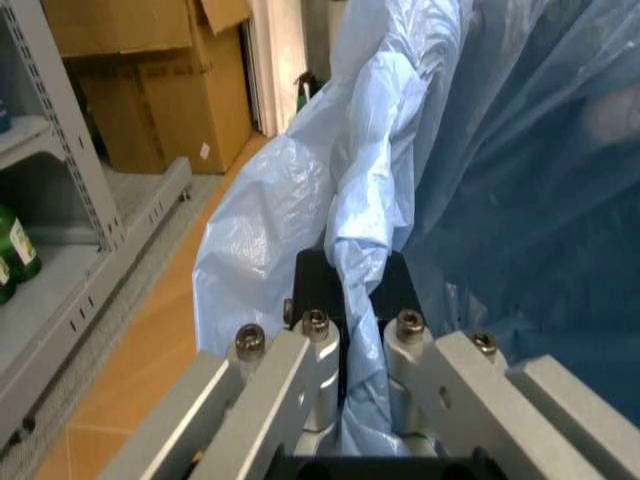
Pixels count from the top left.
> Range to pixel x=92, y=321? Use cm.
about 72.8 centimeters
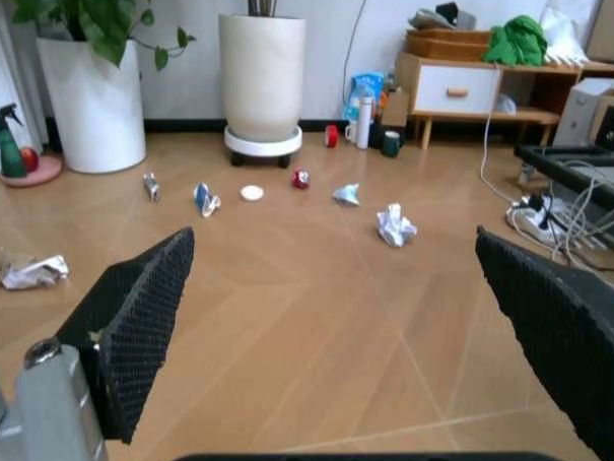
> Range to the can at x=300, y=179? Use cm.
about 137.6 centimeters
